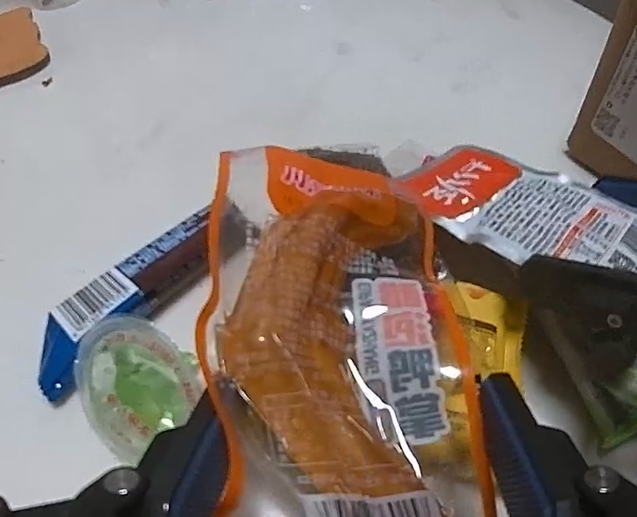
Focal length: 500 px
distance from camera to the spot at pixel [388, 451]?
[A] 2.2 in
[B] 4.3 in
[B] 4.3 in

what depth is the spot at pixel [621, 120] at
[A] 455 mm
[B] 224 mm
[B] 224 mm

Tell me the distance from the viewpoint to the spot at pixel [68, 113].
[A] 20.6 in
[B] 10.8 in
[B] 10.8 in

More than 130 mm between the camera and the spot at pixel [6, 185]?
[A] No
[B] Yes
[B] Yes

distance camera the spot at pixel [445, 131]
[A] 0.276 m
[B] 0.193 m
[A] 0.276 m

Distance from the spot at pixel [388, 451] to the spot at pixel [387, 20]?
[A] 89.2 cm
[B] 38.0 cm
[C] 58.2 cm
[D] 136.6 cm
[B] 38.0 cm

